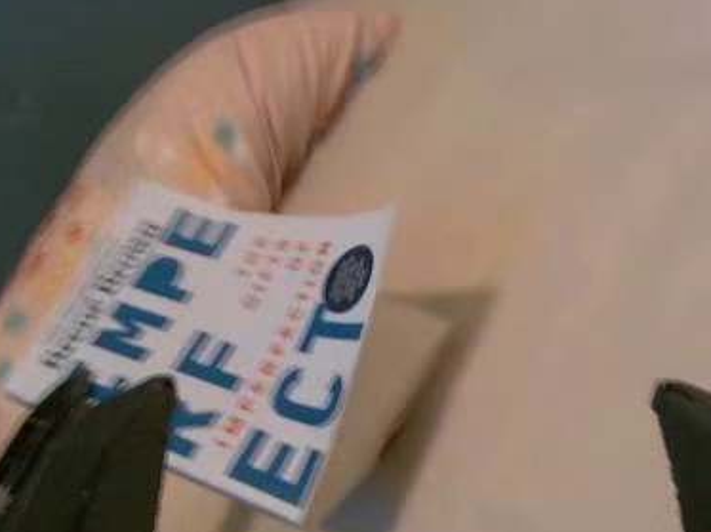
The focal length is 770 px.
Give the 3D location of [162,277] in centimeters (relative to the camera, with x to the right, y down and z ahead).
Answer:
(-10.1, 0.6, 40.0)

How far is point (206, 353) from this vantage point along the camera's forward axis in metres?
0.364

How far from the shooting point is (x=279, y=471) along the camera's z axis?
0.327m

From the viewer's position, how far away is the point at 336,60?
0.805 meters

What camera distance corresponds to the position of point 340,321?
0.356 meters

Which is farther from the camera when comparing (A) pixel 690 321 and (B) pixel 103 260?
(B) pixel 103 260

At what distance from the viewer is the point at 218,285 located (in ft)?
1.267

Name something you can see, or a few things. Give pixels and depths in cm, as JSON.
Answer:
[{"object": "book", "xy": [235, 359], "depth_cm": 35.9}]

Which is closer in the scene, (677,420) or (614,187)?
(677,420)

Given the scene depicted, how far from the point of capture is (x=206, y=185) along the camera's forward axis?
0.728 meters

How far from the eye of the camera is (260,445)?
1.095 ft

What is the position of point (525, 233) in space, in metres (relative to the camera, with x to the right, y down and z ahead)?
(0.082, -0.015, 0.375)

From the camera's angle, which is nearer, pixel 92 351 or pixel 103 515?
pixel 103 515

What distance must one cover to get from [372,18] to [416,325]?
543 mm

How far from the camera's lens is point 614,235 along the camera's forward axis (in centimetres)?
31.8

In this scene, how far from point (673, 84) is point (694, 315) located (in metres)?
0.150

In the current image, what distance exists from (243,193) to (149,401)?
0.656 m

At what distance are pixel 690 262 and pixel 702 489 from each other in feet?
0.624
